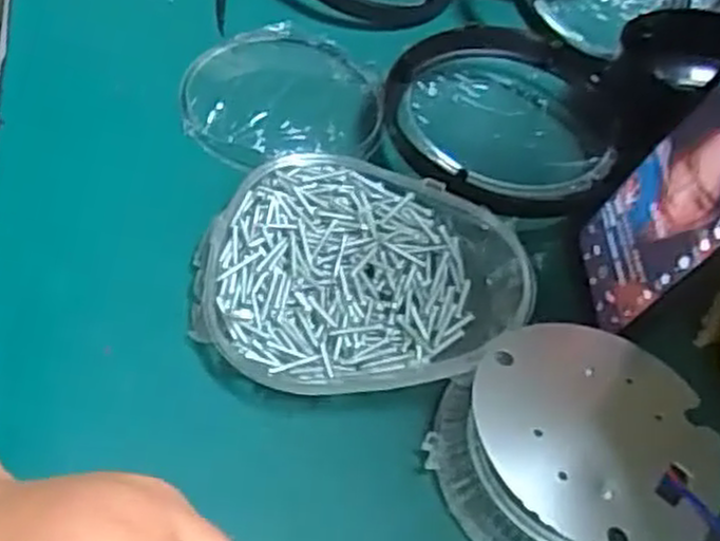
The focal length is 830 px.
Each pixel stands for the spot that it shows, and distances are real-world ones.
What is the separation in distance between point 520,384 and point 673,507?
0.229 ft

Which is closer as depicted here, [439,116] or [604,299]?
[604,299]

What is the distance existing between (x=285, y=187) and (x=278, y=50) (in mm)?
141

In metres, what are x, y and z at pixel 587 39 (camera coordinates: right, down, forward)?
(0.152, -0.159, 0.588)

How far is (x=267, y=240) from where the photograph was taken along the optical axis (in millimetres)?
409

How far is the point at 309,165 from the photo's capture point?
1.449 ft

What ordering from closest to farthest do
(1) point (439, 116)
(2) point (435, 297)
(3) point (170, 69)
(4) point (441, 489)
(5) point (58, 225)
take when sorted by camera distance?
(4) point (441, 489) → (2) point (435, 297) → (1) point (439, 116) → (3) point (170, 69) → (5) point (58, 225)

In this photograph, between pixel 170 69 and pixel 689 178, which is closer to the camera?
pixel 689 178

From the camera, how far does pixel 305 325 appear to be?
15.32 inches

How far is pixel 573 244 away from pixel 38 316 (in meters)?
0.680

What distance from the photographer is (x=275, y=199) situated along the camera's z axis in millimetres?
424

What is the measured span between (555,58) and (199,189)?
0.412 metres

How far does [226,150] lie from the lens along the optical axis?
46.3 cm

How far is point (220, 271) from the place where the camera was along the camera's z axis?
0.392m

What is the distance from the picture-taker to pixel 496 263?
1.378ft

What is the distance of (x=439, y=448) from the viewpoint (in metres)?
0.368

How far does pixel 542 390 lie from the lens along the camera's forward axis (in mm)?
364

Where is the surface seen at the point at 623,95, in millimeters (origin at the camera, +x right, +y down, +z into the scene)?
(146, -101, 494)

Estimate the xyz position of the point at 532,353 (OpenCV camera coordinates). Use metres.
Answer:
(0.071, 0.034, 0.373)

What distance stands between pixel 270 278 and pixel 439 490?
0.122 meters

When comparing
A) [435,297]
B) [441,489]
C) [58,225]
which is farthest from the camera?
[58,225]

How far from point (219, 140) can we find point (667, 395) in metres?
0.256

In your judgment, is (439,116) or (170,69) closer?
(439,116)
